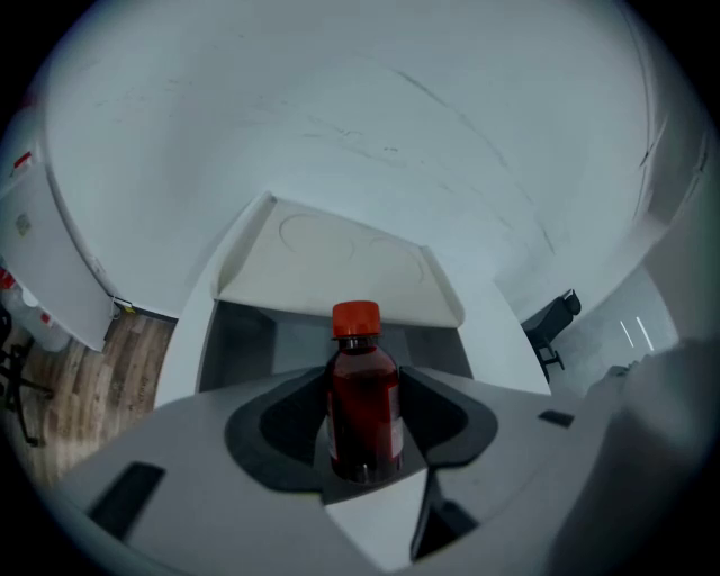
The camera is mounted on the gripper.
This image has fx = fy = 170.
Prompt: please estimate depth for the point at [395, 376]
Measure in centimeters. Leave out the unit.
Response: 10.0

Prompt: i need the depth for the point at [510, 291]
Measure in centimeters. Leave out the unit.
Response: 77.2

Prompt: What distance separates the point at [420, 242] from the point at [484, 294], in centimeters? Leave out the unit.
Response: 26.9

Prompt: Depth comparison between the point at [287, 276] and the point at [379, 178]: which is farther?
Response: point at [379, 178]

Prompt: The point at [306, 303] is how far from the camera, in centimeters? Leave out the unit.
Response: 10.5

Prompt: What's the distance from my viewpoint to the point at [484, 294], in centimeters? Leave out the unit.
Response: 46.6

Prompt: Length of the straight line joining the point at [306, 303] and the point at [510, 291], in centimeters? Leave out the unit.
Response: 109.1

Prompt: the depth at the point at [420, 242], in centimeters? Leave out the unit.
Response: 44.0

